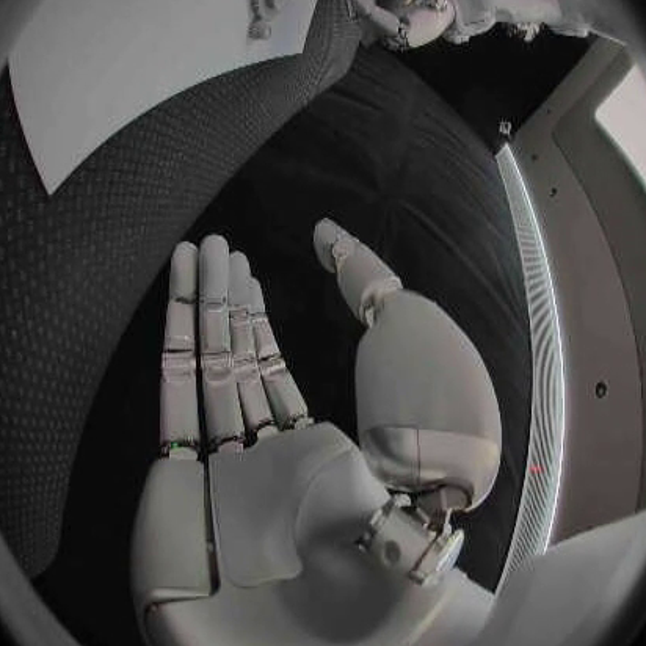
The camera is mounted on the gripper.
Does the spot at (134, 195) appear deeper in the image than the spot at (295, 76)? no
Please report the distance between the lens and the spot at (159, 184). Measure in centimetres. 15.3 cm
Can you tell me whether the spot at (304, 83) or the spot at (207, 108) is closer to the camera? the spot at (207, 108)
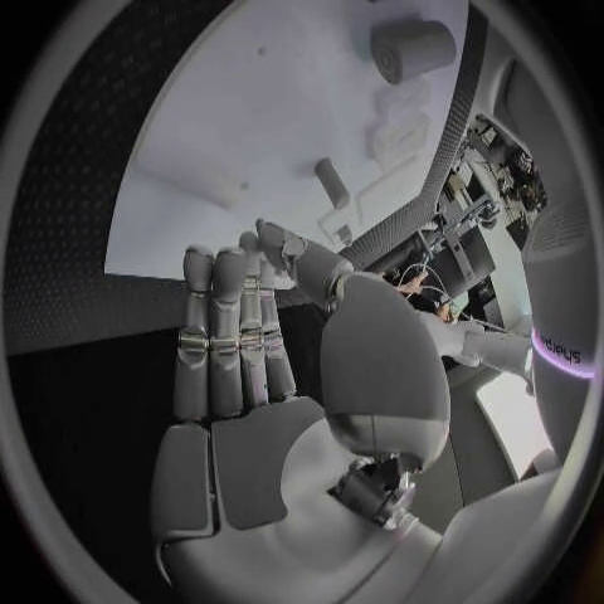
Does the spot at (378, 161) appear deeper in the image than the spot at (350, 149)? yes
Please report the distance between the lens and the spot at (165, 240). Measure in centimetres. 12.6 cm
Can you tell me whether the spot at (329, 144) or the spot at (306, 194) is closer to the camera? the spot at (329, 144)
